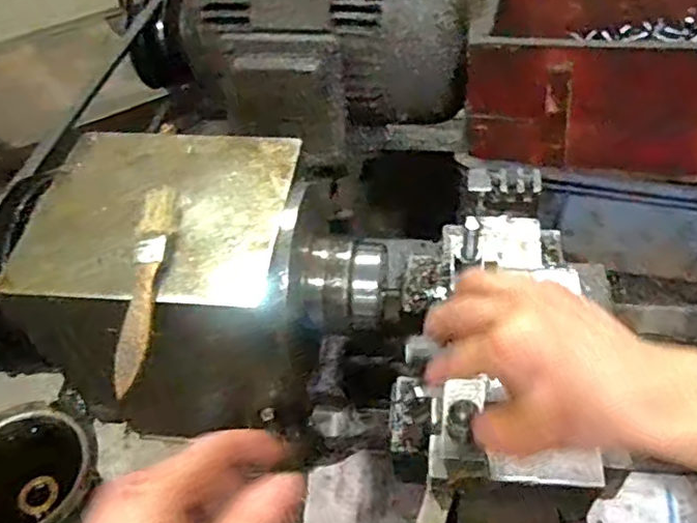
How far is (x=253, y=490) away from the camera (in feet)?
0.928

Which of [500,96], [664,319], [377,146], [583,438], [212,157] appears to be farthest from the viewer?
[377,146]

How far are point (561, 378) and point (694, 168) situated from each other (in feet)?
1.469

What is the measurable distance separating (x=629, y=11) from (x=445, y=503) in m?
0.637

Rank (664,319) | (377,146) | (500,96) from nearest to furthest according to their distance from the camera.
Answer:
1. (664,319)
2. (500,96)
3. (377,146)

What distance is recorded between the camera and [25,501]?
608mm

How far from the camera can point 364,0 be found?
2.202ft

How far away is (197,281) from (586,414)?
24.7cm

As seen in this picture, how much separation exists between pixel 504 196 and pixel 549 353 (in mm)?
337

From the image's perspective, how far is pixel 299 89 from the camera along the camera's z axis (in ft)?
2.132

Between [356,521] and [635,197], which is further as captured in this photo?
[635,197]

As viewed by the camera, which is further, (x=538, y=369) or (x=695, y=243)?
(x=695, y=243)

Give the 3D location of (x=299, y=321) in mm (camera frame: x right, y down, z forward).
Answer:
(-33, 42, 452)

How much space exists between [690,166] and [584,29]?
0.840 feet

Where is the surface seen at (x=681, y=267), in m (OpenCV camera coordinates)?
(0.384, 0.007, 0.726)

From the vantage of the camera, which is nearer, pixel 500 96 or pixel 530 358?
pixel 530 358

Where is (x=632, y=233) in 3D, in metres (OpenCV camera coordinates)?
(0.316, -0.031, 0.705)

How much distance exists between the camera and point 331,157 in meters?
0.673

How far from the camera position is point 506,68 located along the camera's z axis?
0.636 metres

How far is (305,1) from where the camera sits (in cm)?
67.8

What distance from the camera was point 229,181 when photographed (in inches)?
18.43

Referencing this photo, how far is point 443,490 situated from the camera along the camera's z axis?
0.434 meters

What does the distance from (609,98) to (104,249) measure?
47.7 cm
